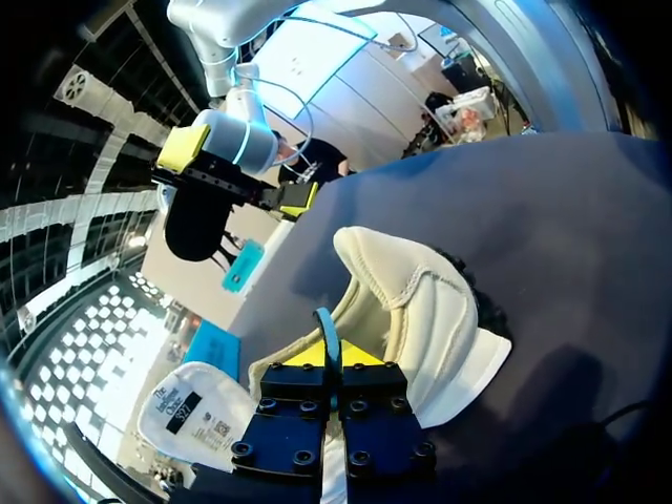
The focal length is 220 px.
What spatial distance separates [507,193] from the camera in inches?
6.50

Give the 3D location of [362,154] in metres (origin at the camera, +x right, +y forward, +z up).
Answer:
(0.296, 2.137, 1.071)

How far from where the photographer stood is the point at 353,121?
198.9 cm

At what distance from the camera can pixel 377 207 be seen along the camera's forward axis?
39.0cm

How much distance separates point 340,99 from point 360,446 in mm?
2483

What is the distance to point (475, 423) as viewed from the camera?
3.54 inches

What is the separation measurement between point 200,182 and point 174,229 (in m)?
0.053

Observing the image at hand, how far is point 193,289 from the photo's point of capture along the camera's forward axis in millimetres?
2191

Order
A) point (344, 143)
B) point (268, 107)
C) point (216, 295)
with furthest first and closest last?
point (216, 295)
point (344, 143)
point (268, 107)

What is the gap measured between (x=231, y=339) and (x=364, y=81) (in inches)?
101.55

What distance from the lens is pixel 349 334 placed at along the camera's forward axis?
0.460 ft

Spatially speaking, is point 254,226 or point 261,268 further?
point 254,226

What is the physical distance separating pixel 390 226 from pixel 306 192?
0.612ft

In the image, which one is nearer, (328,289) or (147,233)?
(328,289)

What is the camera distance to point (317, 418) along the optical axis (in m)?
0.060

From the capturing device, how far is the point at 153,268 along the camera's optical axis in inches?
77.77

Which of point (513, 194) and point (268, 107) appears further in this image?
point (268, 107)

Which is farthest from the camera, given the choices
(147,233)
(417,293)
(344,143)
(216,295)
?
(147,233)

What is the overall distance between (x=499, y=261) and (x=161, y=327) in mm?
5789

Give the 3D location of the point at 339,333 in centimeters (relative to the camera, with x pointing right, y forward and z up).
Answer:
(0.3, 13.9, -5.0)

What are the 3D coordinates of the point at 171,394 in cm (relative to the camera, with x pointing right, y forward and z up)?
(-10.4, 9.2, -8.7)

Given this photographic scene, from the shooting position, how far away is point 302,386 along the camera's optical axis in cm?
7.1

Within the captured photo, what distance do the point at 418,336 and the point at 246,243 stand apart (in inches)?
65.96
